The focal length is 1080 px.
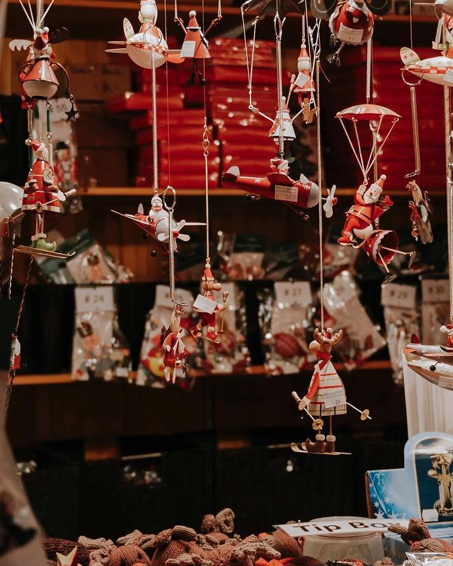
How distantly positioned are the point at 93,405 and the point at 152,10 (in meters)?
2.10

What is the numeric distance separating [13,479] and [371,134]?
4.02 meters

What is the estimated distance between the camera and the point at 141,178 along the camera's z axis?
427 cm

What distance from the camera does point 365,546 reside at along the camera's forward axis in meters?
2.66

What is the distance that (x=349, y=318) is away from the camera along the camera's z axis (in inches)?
174

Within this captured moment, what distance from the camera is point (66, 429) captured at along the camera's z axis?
4.44m

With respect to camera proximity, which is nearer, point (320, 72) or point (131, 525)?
point (320, 72)

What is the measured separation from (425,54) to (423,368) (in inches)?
99.3

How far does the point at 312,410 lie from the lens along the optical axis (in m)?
2.97

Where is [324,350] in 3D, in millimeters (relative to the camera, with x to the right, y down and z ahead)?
(261, 183, 2898)

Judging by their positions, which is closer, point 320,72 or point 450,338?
point 450,338

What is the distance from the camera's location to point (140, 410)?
15.1 feet

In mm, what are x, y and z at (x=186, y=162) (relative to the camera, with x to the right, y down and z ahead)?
(-157, -475, 4244)

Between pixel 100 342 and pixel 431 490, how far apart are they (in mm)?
1580

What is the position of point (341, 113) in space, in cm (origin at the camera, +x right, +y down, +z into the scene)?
(31, -45, 289)

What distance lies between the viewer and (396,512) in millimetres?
2950

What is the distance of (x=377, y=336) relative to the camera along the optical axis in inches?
175

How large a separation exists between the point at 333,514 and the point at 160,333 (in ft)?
3.66

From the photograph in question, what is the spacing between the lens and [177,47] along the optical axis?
433cm

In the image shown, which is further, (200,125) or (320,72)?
(200,125)

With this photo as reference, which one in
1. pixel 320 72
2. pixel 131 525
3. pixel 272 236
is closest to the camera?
pixel 320 72

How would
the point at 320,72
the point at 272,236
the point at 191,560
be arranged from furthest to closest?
the point at 272,236 → the point at 320,72 → the point at 191,560

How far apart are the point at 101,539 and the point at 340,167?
90.8 inches
